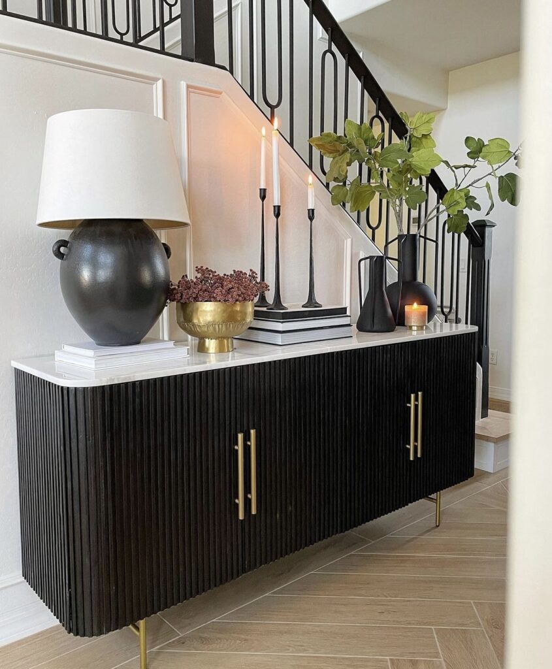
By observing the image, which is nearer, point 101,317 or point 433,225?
point 101,317

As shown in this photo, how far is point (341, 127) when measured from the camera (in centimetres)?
376

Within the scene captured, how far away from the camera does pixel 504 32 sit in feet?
13.3

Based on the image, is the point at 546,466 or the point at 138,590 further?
the point at 138,590

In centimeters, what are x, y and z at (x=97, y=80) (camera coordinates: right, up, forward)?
(-53, 75, 178)

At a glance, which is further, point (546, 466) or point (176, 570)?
point (176, 570)

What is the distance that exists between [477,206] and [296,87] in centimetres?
149

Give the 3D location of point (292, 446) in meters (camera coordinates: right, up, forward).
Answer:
(0.05, -0.33, 1.79)

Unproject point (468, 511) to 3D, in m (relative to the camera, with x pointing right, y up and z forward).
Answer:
(0.85, -0.78, 2.64)

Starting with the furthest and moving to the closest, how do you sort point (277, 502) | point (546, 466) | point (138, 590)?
point (277, 502) > point (138, 590) > point (546, 466)

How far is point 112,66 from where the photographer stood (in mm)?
1790

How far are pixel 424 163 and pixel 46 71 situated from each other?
135cm

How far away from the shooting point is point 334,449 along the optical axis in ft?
6.28

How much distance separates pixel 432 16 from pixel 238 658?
3.68 m

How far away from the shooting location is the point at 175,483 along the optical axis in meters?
1.53

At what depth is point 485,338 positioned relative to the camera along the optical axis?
138 inches

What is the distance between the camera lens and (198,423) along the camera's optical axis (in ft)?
5.11

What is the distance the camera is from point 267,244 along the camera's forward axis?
2273 mm

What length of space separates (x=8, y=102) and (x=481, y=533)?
225 cm

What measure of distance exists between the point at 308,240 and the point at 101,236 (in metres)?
1.07

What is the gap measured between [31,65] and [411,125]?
1421 mm

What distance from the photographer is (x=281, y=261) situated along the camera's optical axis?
2326 millimetres

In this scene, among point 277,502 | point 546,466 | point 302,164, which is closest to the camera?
point 546,466
